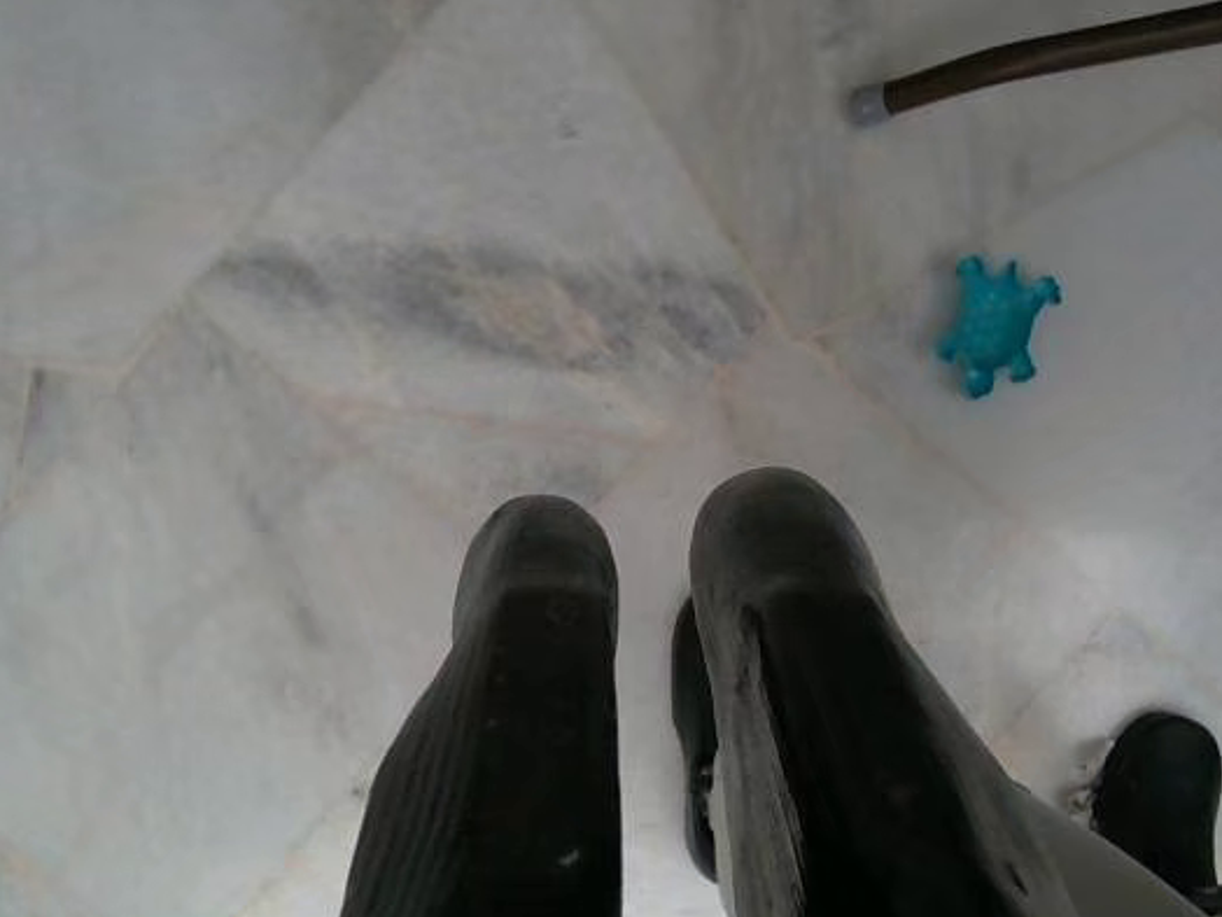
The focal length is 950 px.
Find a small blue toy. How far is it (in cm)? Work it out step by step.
Pixel: (999, 306)
Edges: (980, 395), (1014, 262)
Apparent span = √((1014 - 980)² + (395 - 262)²) = 137 px
Actual span ≈ 9.0 cm
Depth = focal length · actual span / apparent span = 950 · 9.0 / 137 = 62.4 cm
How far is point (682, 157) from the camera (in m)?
0.649
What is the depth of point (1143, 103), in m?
0.634
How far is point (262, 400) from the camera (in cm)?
66.2
